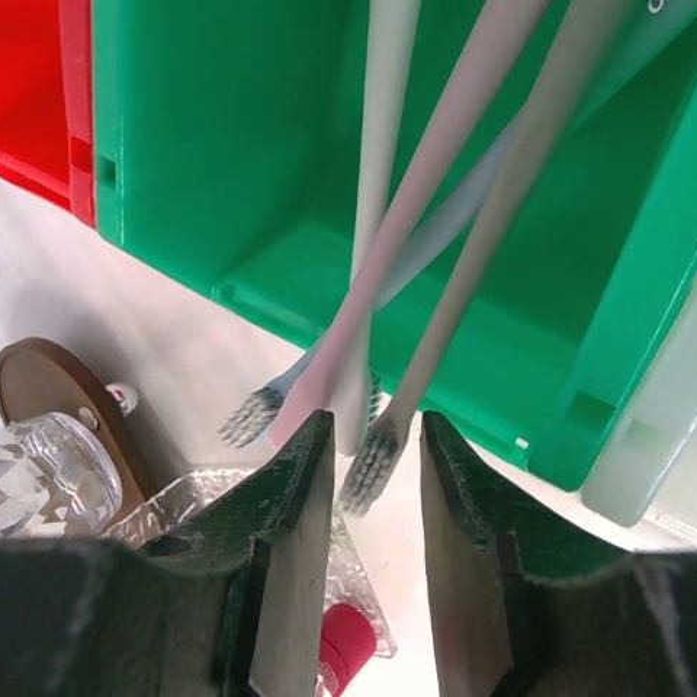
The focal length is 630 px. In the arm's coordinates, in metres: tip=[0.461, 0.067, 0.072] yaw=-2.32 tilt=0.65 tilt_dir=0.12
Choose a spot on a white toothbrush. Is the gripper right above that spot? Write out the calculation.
White toothbrush: pixel (350, 398)
Where the gripper would land: (377, 419)
Error right in the picture ≈ -0.008 m
Error up in the picture ≈ 0.002 m
Picture right, in the arm's axes = (cos(yaw), sin(yaw)) = (cos(-2.32), sin(-2.32)) = (-0.681, -0.732)
Picture up, in the arm's axes = (-sin(yaw), cos(yaw)) = (0.732, -0.681)
Move = error right × picture right + error up × picture up = -0.008 × (-0.681, -0.732) + 0.002 × (0.732, -0.681) = (0.007, 0.004) m
Goal = tip + move = (0.461, 0.067) + (0.007, 0.004) = (0.468, 0.071) m
Length of the move = √(0.007² + 0.004²) = 0.008 m
Lined up (within 0.02 m)? 0.008 < 0.02, so yes
